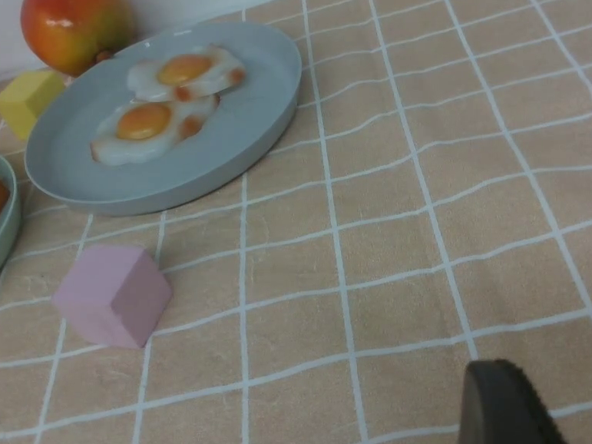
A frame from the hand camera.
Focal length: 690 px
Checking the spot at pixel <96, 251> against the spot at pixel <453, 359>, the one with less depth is the spot at pixel <453, 359>.
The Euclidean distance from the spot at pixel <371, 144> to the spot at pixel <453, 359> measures 14.9 centimetres.
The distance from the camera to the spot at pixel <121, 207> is 39.0 centimetres.
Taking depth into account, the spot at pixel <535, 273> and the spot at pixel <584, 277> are 1.9 centimetres apart.
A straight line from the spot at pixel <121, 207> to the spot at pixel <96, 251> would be 6.2 centimetres long.
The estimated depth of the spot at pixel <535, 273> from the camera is 28.9 centimetres.
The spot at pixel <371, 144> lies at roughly 38.5 centimetres from the camera.
